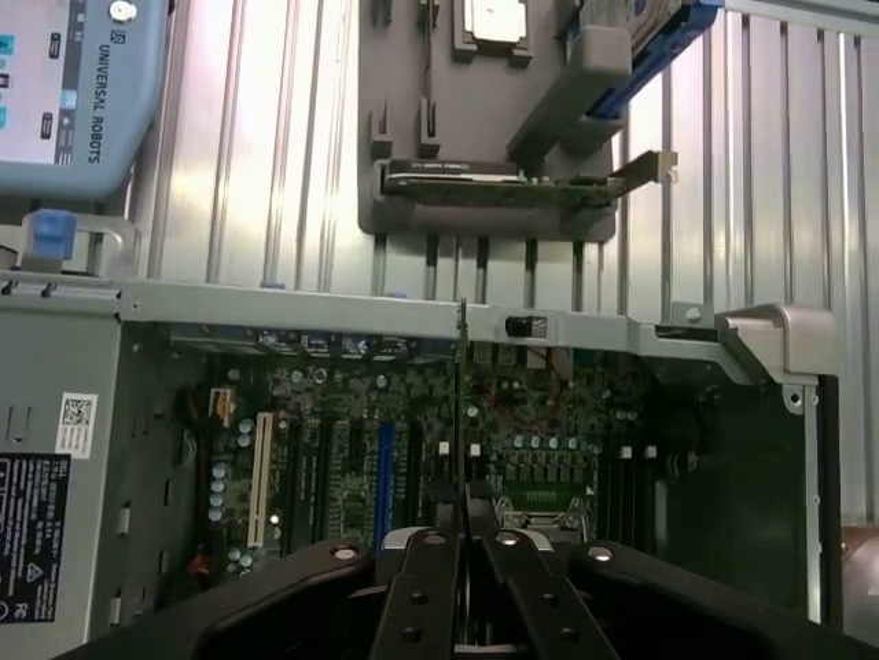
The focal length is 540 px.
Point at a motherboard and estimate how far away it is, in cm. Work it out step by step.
Pixel: (331, 426)
Endpoints: (210, 455), (640, 445)
Size in the image = √((640 - 210)² + (455 - 445)²) = 430 px
Actual size ≈ 30.8 cm
Depth = focal length × actual size / size in the image = 540 × 30.8 / 430 = 38.7 cm
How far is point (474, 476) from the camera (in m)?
0.383
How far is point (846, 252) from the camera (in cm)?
48.9
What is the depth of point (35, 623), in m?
0.205
